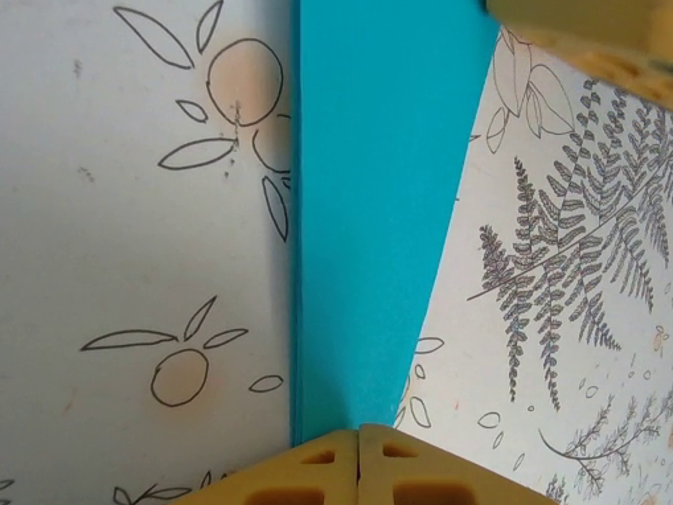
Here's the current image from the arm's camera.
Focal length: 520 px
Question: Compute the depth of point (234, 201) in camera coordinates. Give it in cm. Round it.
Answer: 7 centimetres.

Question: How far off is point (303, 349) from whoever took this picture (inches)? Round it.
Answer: 3 inches.

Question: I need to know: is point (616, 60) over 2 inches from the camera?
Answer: Yep.

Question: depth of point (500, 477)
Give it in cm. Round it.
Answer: 7 centimetres.

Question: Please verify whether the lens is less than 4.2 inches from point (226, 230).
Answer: Yep.

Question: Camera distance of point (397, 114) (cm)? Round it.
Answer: 9 centimetres.

